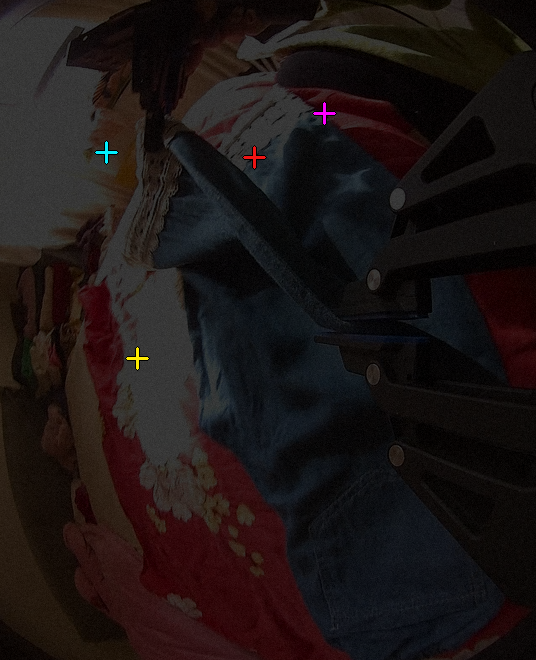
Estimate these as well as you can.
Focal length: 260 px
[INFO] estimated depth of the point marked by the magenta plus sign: 0.18 m
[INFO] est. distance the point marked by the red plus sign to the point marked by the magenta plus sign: 0.09 m
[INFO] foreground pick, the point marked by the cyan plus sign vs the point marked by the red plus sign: The point marked by the red plus sign
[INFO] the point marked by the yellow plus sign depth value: 0.36 m
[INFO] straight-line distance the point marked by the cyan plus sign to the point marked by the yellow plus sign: 1.62 m
